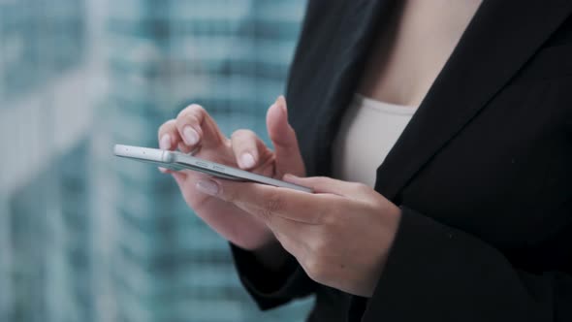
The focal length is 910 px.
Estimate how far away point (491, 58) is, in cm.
72.1
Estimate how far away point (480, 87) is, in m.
0.716
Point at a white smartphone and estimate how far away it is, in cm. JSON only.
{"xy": [197, 166], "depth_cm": 65.5}
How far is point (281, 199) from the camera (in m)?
0.669
